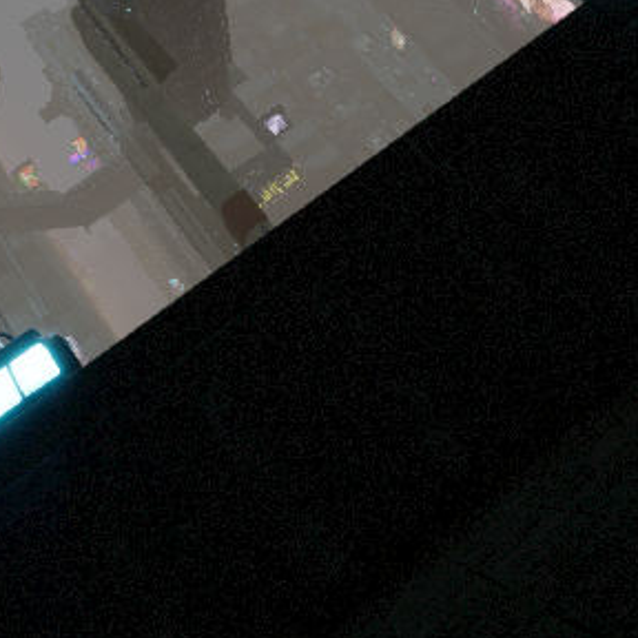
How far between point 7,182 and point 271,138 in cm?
4521

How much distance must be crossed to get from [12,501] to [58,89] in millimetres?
75021

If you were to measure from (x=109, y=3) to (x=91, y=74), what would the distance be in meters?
46.0

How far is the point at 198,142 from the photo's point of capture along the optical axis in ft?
61.8

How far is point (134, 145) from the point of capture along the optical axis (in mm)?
35362

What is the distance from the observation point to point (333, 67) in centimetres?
6221

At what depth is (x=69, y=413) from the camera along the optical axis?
4.38 metres

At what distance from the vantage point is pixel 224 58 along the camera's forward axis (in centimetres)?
3011

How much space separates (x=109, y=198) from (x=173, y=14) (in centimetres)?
3341

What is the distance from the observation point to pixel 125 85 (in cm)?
1941

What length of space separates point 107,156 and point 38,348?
61.9 m

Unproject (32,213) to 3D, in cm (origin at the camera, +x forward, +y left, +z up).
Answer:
(5286, 2246, 815)

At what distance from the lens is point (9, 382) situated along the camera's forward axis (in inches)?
171

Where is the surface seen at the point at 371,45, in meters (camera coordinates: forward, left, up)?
(65.41, -5.13, 26.06)

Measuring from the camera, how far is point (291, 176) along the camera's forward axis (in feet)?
193

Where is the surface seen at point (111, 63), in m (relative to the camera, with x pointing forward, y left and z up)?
(19.32, 6.02, 7.47)

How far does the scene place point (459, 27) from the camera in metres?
66.2
